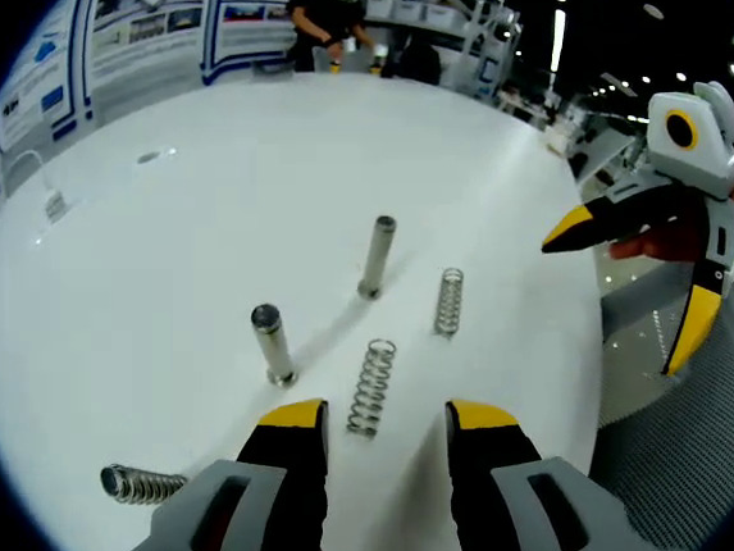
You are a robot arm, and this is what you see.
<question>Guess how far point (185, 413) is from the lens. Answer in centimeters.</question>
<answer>Roughly 10.6 centimeters</answer>
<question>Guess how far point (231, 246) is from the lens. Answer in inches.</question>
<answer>Roughly 7.5 inches</answer>
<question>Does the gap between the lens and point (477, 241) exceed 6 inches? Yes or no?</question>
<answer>Yes</answer>
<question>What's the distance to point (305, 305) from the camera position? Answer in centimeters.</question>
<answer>Roughly 16.7 centimeters</answer>
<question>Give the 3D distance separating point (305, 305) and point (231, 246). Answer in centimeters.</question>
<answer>Roughly 8.1 centimeters</answer>
